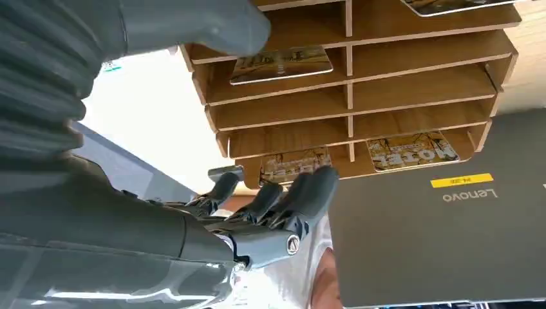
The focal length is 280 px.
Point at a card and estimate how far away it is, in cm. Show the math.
Location: (404, 151)
Endpoints: (371, 157), (450, 146)
Size in pixels = sqrt((450 - 371)^2 + (157 - 146)^2) = 80 px
Actual size: about 5.3 cm
Distance from the camera = focal length * actual size / size in pixels = 280 * 5.3 / 80 = 18.6 cm
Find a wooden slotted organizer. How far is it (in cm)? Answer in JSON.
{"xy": [275, 115], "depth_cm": 20.9}
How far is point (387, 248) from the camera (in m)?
0.33
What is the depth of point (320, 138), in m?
0.22
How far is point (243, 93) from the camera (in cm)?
19.6
